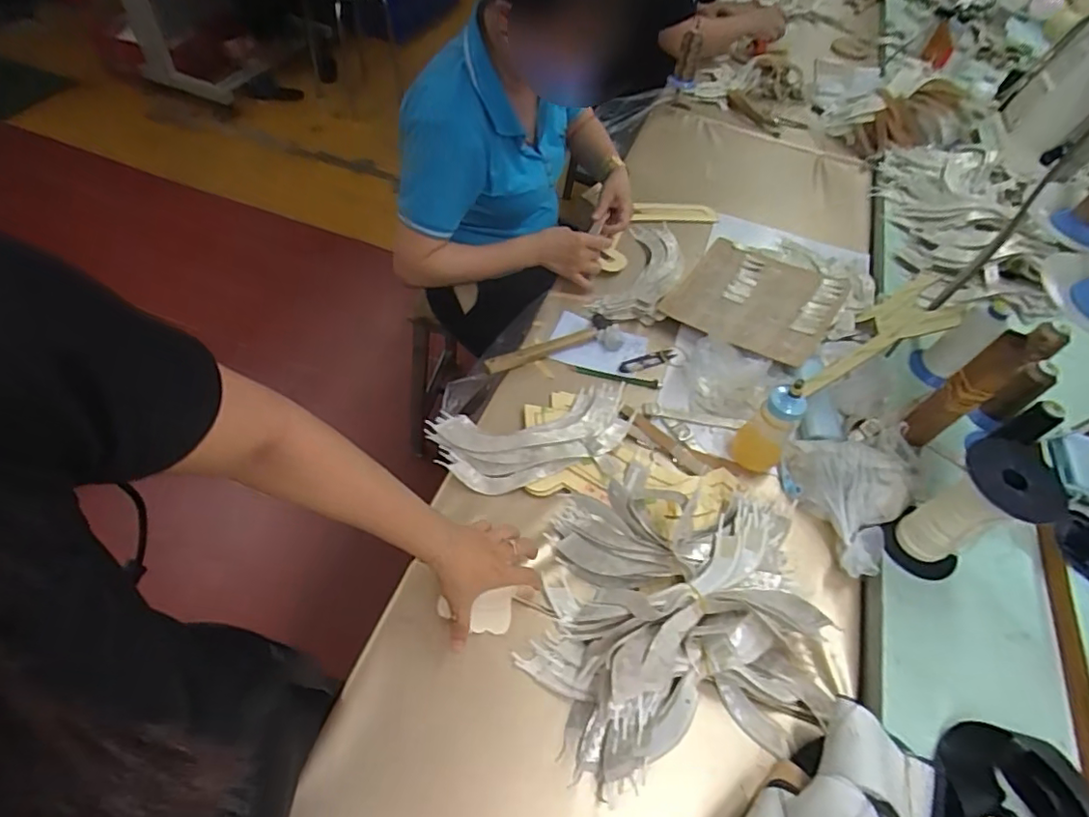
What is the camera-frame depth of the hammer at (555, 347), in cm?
85.7
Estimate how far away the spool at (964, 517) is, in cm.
63.4
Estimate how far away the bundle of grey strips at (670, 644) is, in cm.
61.7
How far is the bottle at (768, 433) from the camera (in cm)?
73.3
